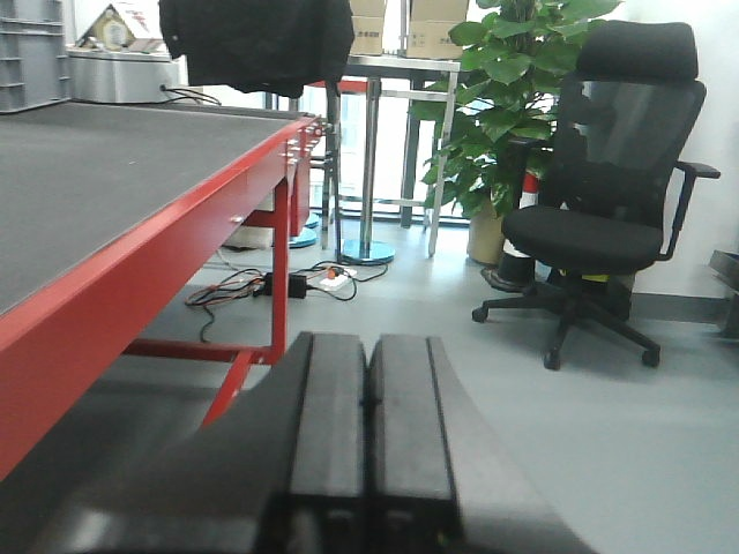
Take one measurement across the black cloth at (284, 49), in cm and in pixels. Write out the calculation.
True size ~ 55.2 cm
Endpoints: (169, 49), (349, 49)
Apparent size = 349 - 169 = 180 px
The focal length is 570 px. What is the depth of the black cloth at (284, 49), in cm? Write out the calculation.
Depth = focal length * true size / apparent size = 570 * 55.2 / 180 = 174.8 cm
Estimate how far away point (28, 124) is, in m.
1.28
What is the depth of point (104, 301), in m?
0.51
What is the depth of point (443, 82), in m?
2.71
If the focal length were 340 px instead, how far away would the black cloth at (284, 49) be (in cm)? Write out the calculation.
Depth = focal length * true size / apparent size = 340 * 55.2 / 180 = 104.3 cm
